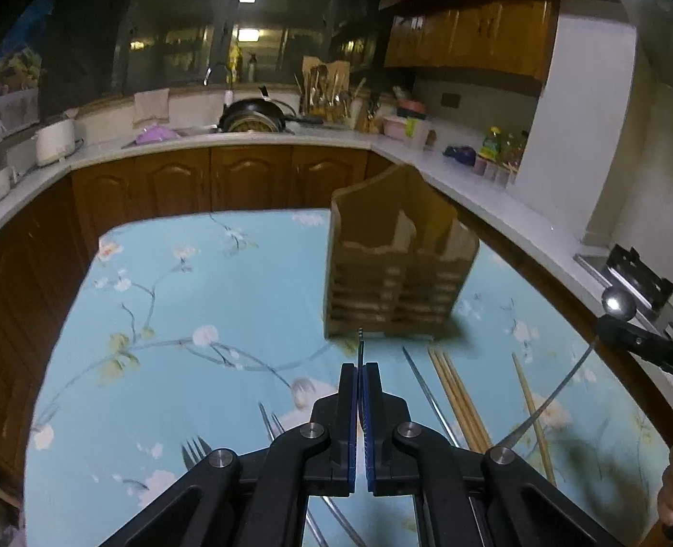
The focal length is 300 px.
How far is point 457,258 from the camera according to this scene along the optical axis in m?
0.283

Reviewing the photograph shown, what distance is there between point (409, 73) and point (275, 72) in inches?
35.12

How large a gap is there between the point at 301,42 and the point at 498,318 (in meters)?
1.828

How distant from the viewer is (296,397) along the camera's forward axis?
0.853 feet

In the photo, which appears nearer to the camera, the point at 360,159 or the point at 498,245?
the point at 498,245

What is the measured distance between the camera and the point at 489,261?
536 mm

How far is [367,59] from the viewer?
155.4cm

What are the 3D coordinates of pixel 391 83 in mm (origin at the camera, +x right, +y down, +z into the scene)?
(338, -1275, 1683)

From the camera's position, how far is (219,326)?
0.320 metres

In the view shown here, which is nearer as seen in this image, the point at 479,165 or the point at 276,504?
the point at 276,504

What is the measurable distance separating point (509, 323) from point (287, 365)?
0.318m

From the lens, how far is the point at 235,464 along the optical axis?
6.2cm

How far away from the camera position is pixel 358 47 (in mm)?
1494

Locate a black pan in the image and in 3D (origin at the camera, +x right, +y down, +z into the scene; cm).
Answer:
(254, 115), at (-35.9, -68.2, 112.3)

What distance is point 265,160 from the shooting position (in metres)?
1.171

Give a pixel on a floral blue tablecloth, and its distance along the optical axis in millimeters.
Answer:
(173, 304), 337 millimeters

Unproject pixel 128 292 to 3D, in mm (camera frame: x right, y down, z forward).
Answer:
(-291, 20, 342)

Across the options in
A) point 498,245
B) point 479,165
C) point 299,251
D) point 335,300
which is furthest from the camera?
point 479,165

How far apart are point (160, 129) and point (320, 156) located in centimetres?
80.0
